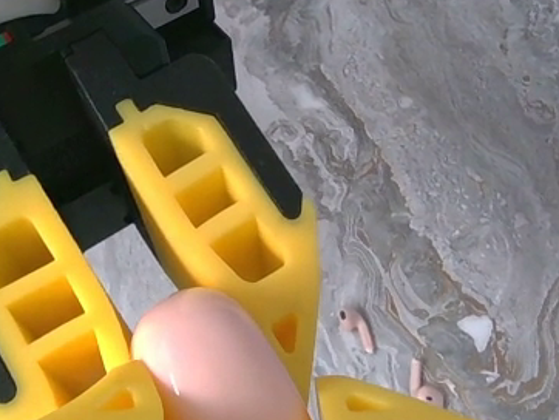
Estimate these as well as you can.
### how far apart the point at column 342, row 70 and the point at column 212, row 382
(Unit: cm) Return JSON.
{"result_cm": 43.7}

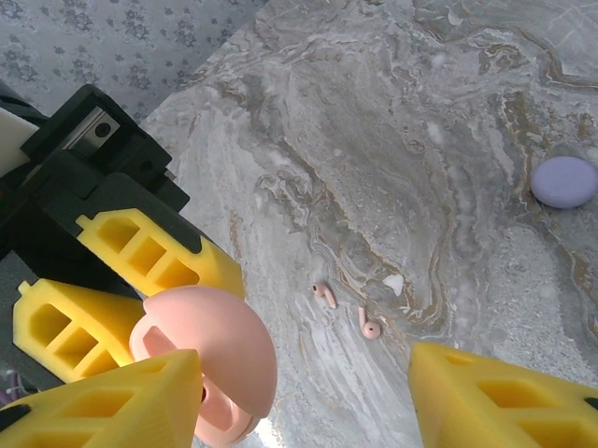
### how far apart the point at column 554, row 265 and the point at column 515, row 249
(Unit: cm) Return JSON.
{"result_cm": 3.2}

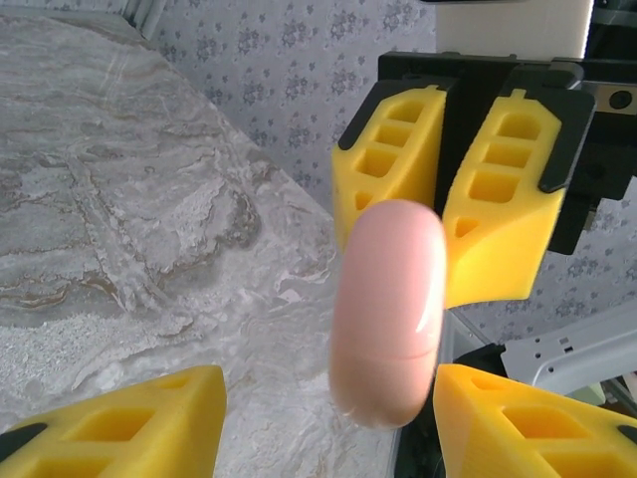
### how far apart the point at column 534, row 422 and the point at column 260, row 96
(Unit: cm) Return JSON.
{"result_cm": 71.7}

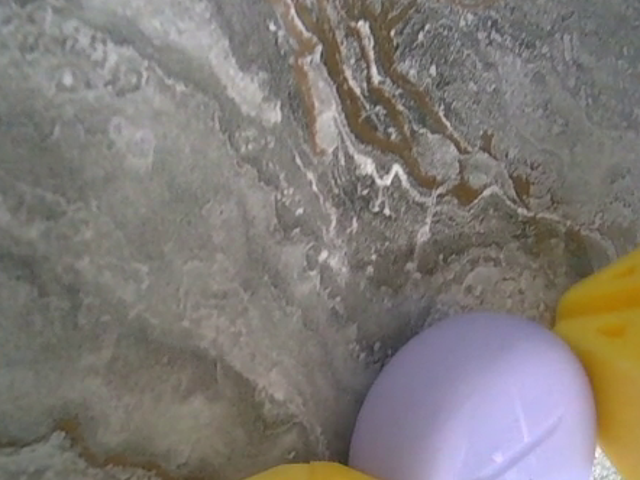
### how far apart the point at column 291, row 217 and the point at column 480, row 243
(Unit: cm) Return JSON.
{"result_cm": 4.3}

